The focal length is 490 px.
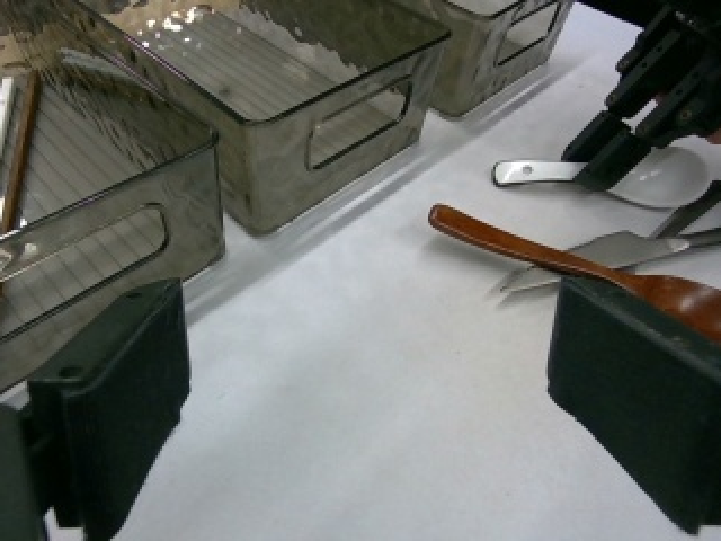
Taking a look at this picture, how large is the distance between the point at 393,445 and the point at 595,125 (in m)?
0.242

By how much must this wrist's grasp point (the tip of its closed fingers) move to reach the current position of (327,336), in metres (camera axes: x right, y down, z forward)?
(-0.019, 0.025, 0.126)

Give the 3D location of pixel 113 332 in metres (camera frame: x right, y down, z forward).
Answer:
(-0.038, 0.010, 0.074)

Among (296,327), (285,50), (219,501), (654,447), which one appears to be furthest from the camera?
(285,50)

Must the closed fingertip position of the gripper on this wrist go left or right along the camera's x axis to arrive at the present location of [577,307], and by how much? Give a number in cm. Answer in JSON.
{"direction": "right", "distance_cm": 3.7}

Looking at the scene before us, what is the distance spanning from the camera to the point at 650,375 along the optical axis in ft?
0.251

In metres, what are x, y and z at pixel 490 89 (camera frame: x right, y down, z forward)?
(0.098, -0.139, 0.379)

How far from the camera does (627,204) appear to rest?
0.334 metres

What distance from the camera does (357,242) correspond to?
0.281 m

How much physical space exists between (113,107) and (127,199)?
0.123m

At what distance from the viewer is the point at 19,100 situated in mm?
320

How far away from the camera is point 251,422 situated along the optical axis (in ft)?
0.683

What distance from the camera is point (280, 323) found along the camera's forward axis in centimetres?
24.1

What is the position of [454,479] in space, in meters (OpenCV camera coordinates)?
(0.039, 0.087, 0.206)

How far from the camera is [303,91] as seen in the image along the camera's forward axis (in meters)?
0.367

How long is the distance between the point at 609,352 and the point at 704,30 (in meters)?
0.263

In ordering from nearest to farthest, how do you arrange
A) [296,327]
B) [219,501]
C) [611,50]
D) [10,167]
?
[219,501], [296,327], [10,167], [611,50]

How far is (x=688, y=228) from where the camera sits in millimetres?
324

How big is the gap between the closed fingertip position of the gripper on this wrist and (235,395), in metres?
0.126

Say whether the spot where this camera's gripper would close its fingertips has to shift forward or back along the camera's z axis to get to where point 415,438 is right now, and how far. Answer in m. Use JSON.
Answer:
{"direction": "forward", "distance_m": 0.101}

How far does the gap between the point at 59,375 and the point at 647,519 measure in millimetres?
231

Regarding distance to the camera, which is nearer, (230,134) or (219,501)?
(219,501)

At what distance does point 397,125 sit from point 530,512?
221 mm

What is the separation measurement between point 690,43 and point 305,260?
24.5 cm

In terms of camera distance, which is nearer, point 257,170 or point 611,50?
point 257,170

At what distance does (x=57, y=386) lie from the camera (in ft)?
0.197

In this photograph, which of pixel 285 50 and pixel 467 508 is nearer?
pixel 467 508
